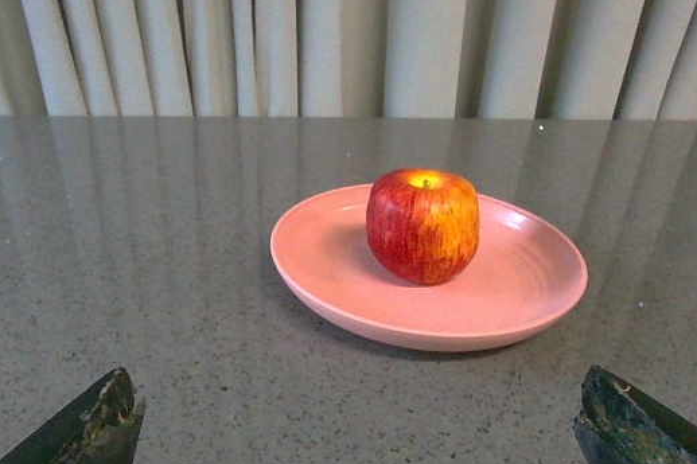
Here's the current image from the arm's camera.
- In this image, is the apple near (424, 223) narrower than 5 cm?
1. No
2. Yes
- 1
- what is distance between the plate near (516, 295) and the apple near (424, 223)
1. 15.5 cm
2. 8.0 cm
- 2
